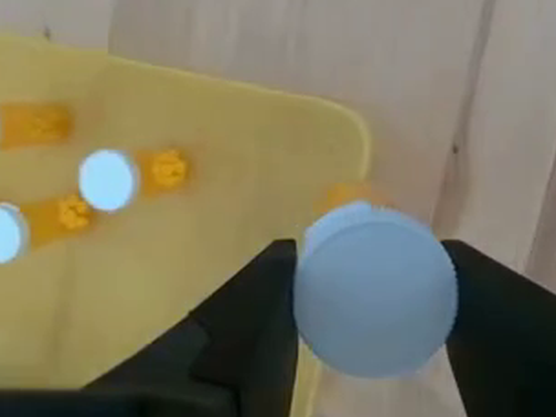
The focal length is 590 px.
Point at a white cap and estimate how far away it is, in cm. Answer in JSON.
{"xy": [375, 289], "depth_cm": 9.7}
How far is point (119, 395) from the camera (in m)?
0.036
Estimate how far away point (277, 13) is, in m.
0.293
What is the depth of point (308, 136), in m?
0.296
